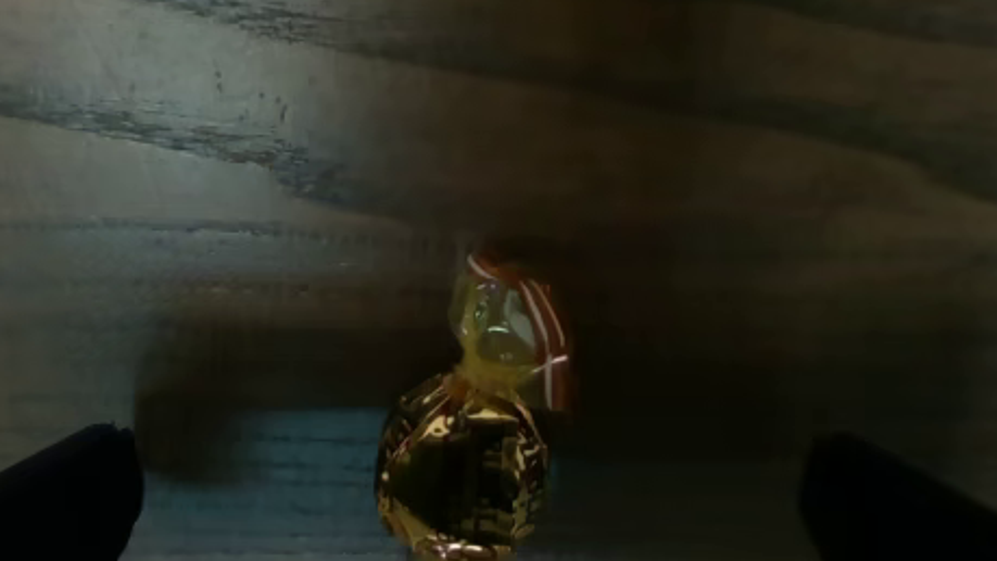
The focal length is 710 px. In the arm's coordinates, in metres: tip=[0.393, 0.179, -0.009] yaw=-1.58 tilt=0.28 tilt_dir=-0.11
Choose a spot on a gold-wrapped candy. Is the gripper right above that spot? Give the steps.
Gold-wrapped candy: pixel (465, 455)
Going straight down, the gripper lands at: (480, 432)
Error right in the picture: about -0.002 m
Error up in the picture: about 0.003 m
Picture right, in the arm's axes = (cos(yaw), sin(yaw)) = (cos(-1.58), sin(-1.58)) = (-0.009, -1.000)
Picture up, in the arm's axes = (-sin(yaw), cos(yaw)) = (1.000, -0.009)
Move = error right * picture right + error up * picture up = -0.002 * (-0.009, -1.000) + 0.003 * (1.000, -0.009) = (0.003, 0.002) m
New position = tip + move = (0.393, 0.179) + (0.003, 0.002) = (0.396, 0.181) m
Length of the move = sqrt(0.003^2 + 0.002^2) = 0.004 m
Lined up (within 0.02 m)? 0.004 < 0.02, so yes
